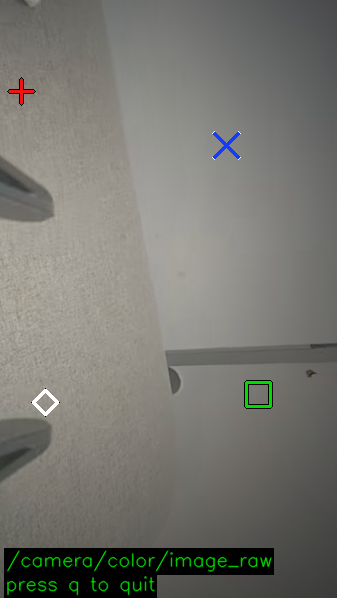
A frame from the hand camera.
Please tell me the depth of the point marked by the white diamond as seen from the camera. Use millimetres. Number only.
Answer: 309
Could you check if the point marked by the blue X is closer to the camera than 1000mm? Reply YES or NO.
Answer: YES
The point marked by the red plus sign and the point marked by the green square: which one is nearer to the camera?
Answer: point marked by the red plus sign
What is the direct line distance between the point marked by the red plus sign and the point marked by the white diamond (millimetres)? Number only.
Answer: 196
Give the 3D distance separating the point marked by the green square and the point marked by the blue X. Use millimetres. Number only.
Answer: 328
